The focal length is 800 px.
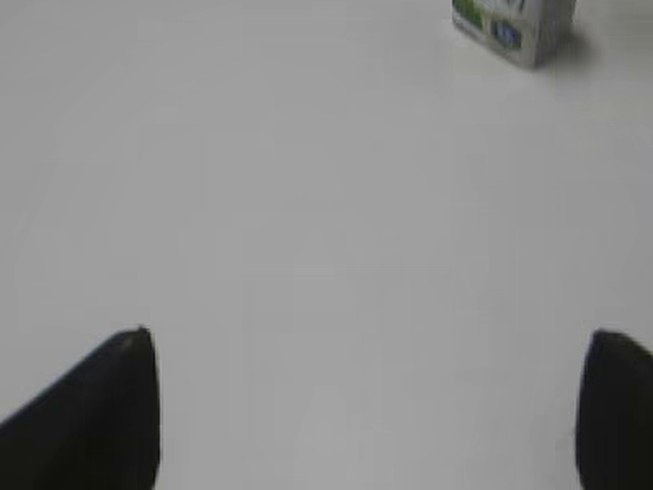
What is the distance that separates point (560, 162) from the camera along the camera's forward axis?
43.3cm

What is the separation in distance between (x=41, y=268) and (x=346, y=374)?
0.548ft

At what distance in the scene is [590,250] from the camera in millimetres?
403

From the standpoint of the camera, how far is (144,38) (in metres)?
0.503

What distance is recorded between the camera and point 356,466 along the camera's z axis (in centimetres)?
35.6

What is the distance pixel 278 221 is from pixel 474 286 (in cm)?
10.8

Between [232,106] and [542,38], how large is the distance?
0.601 feet

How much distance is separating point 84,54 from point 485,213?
0.268m

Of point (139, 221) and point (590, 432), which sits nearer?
point (590, 432)

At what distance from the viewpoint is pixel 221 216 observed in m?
0.428

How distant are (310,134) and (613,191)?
16.8 cm

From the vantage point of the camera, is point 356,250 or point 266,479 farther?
point 356,250

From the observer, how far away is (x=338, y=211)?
425 millimetres

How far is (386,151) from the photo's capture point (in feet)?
1.456

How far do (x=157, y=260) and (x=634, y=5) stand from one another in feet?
1.086

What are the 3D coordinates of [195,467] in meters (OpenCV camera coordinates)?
(-0.057, 0.096, 0.360)

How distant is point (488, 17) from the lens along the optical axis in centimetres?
45.6

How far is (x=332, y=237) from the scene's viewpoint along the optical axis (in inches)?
16.42

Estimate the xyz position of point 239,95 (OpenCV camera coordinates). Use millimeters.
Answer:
(-52, -89, 472)

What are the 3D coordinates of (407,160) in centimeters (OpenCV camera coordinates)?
(4.5, -4.6, 44.0)

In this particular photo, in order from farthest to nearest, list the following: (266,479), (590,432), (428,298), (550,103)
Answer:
(550,103), (428,298), (266,479), (590,432)

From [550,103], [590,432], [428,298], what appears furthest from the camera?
[550,103]

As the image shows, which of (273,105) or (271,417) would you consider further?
(273,105)
